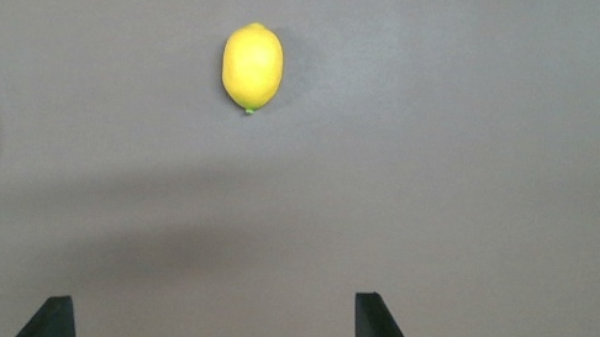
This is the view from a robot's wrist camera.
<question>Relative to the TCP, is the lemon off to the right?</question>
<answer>yep</answer>
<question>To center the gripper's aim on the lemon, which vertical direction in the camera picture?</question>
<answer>up</answer>
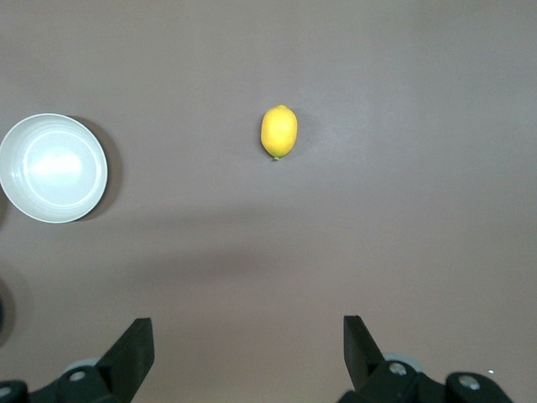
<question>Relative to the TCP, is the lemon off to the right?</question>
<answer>yep</answer>
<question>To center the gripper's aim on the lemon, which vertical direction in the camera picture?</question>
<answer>up</answer>
